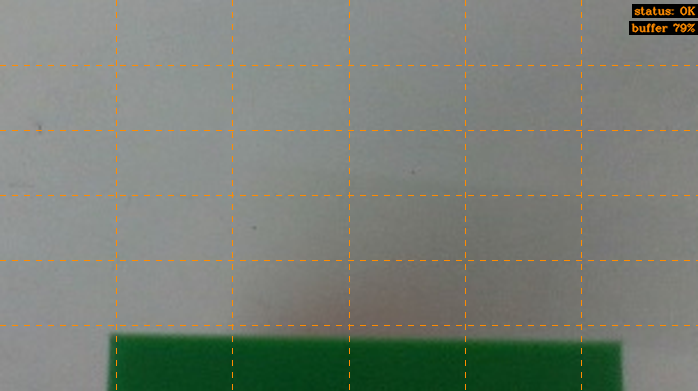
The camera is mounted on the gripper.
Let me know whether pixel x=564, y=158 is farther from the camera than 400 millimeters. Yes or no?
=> No
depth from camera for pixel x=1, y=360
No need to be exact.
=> 204 millimeters
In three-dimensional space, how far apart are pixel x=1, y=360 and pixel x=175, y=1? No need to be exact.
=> 83 millimeters
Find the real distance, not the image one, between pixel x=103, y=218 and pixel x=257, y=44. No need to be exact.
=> 49 millimeters
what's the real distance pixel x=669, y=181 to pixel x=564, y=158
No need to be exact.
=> 21 millimeters
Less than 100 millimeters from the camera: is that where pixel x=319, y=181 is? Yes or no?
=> No
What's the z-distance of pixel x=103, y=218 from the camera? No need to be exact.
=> 211 millimeters
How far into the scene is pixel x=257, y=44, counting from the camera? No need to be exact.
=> 219 millimeters
